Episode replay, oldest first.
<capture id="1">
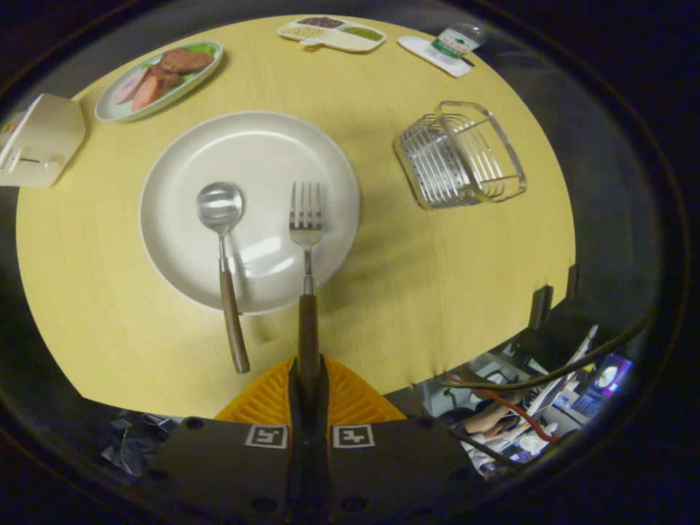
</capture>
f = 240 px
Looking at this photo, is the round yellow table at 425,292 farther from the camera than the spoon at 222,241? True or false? true
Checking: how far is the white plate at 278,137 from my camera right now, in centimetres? Somewhere near 20.0 centimetres.
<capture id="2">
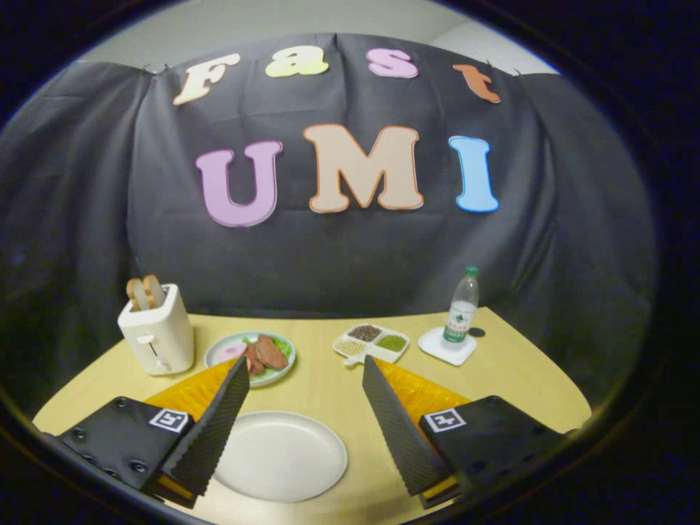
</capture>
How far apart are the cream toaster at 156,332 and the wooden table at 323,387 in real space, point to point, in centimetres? approx 34.3 centimetres
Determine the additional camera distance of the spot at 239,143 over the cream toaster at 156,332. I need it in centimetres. Approximately 28.8 centimetres.
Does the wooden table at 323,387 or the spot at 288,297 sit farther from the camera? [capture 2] Probably the spot at 288,297.
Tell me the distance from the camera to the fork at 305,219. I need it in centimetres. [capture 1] 19.6 centimetres or so.
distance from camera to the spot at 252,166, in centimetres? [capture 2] It's 63.3 centimetres away.
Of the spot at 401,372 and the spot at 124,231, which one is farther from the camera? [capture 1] The spot at 401,372 sits farther back.
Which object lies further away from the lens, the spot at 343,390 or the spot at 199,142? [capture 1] Farther: the spot at 199,142
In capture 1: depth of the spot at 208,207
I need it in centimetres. Roughly 19.2 centimetres.
